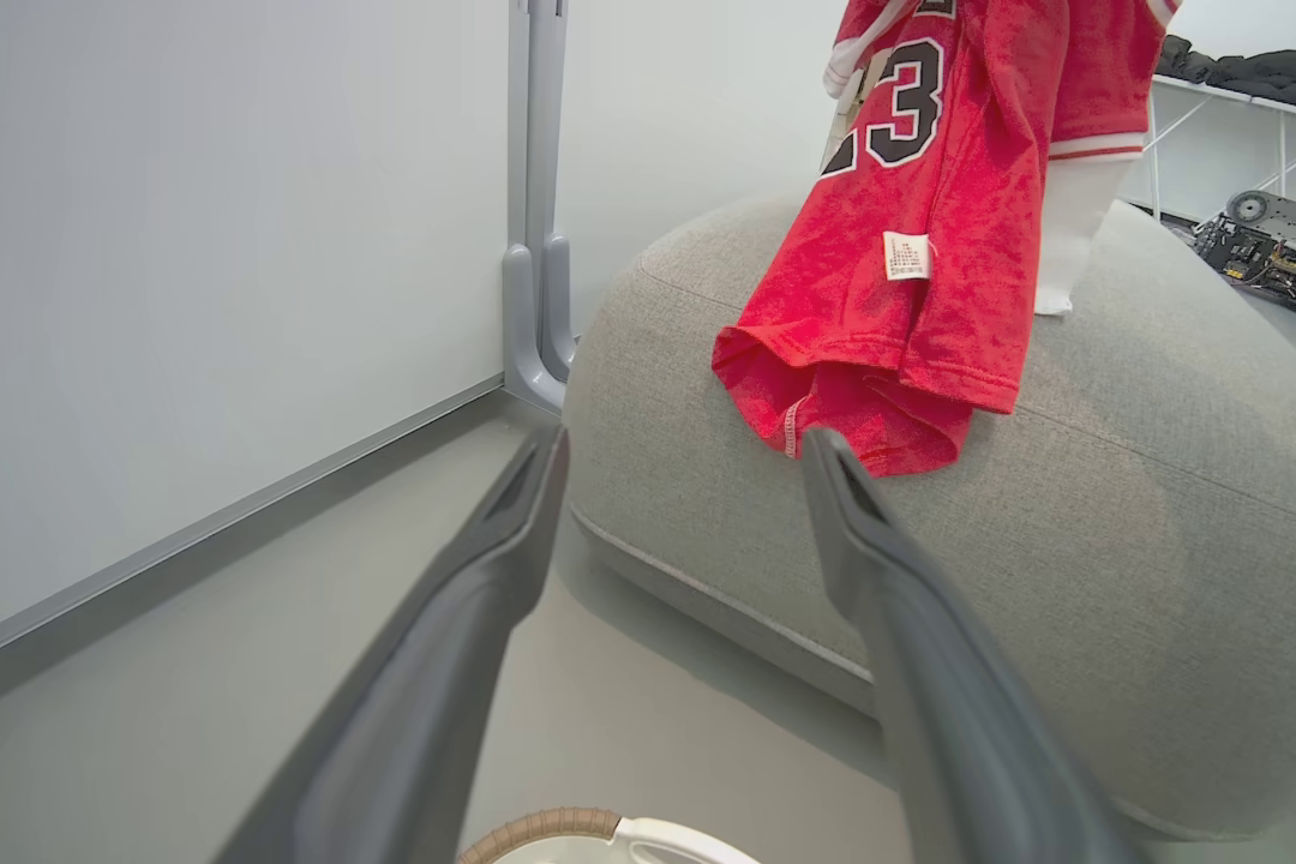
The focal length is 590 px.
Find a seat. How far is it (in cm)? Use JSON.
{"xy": [1158, 540], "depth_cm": 29.9}
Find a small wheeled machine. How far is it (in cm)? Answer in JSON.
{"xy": [1291, 251], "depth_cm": 214.2}
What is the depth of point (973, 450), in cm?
32.9
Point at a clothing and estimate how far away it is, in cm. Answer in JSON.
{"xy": [919, 181], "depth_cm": 32.1}
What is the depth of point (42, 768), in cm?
36.4
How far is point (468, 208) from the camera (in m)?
0.59
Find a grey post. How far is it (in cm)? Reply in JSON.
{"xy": [537, 240], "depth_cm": 69.8}
